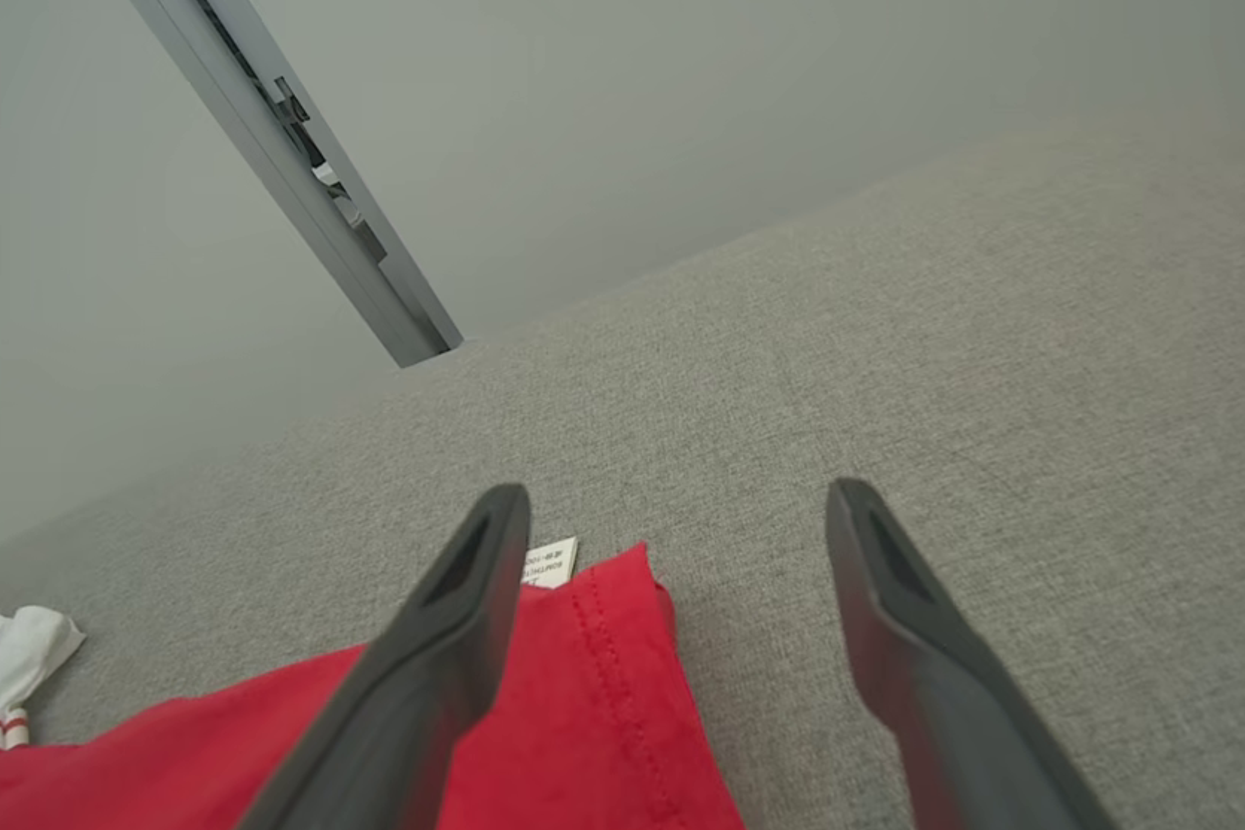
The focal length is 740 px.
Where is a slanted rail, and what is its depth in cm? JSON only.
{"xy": [265, 127], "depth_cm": 57.6}
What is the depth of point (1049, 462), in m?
0.19
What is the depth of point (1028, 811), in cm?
6.0
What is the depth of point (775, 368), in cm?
26.2
